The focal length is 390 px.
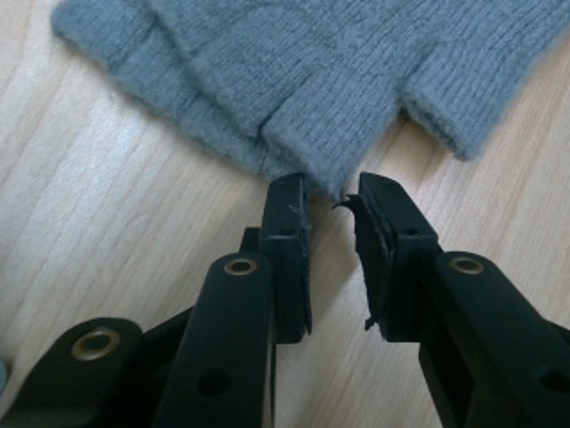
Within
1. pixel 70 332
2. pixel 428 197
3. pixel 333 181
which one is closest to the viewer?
pixel 70 332

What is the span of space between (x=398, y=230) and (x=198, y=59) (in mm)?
73

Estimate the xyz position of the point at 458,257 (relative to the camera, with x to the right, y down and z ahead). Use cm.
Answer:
(3.4, 0.8, 7.3)

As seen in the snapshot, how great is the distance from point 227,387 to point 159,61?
9.0 cm

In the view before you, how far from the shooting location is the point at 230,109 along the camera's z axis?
10.6cm

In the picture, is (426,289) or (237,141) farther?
(237,141)

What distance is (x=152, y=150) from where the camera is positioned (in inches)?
4.38

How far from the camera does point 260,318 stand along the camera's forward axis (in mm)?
60

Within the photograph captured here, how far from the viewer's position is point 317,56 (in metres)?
0.111

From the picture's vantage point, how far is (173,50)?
0.109 m

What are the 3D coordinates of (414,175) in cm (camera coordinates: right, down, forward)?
(4.0, -1.2, 11.8)

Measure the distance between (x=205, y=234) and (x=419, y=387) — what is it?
0.248 feet

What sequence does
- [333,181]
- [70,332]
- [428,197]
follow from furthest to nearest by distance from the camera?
[428,197] → [333,181] → [70,332]

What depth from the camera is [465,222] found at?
118 mm

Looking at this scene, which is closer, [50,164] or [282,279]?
[282,279]

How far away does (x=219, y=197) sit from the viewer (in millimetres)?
111

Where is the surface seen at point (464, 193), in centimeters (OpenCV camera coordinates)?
(5.7, -0.7, 11.9)

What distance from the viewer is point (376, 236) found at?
3.26 inches

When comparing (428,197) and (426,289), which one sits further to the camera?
(428,197)

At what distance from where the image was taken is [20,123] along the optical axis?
0.109m

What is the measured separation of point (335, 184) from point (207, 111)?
0.041m

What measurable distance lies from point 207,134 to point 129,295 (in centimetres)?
4.8

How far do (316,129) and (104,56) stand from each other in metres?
0.061
